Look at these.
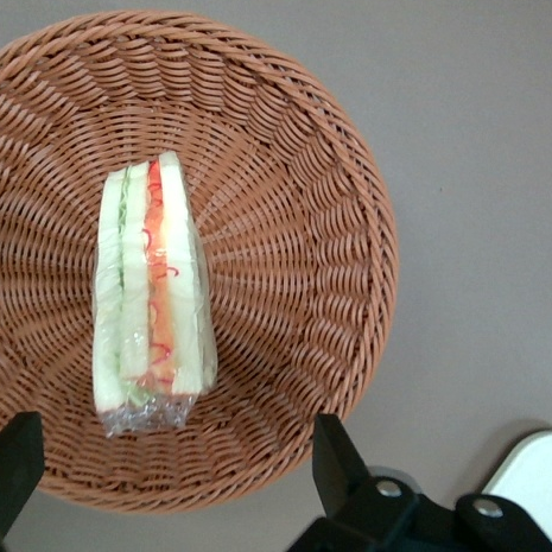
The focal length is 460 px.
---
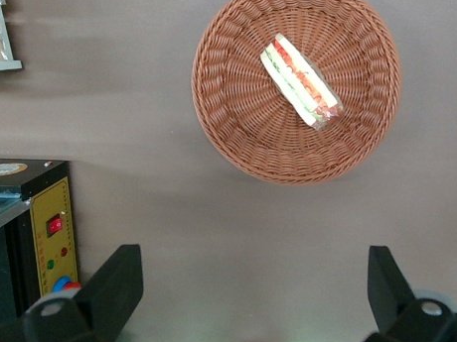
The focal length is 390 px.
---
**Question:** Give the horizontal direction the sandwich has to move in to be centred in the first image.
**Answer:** right

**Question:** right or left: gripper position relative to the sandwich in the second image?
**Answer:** left

